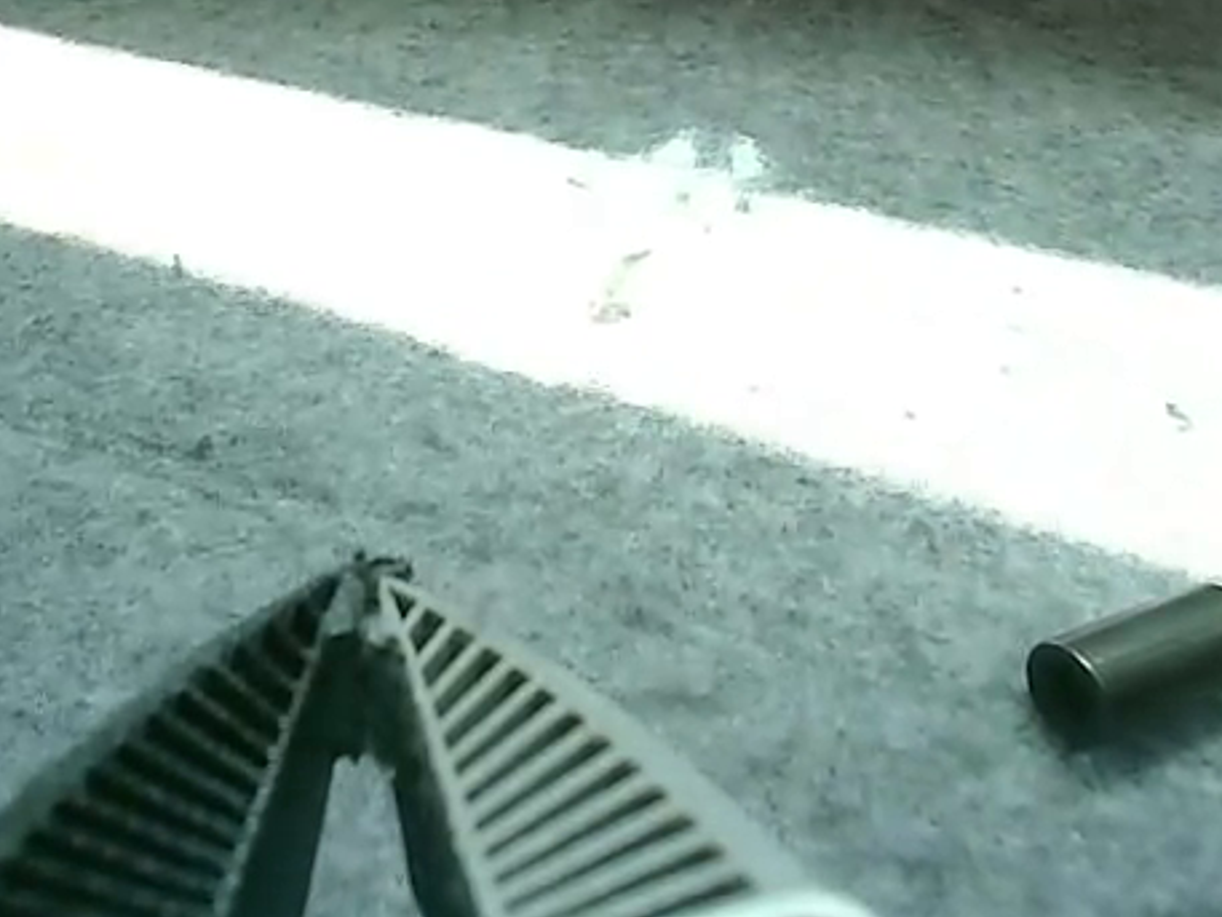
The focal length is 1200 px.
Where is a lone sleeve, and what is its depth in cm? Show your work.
Location: (1151, 659)
Opposite edges: (1131, 611), (1161, 705)
Apparent span = sqrt((1161 - 1131)^2 + (705 - 611)^2) = 99 px
Actual span ≈ 1.6 cm
Distance from the camera = focal length * actual span / apparent span = 1200 * 1.6 / 99 = 19.4 cm
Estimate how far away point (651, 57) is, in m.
0.34
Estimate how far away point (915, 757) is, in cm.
20.3
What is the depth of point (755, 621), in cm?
22.0
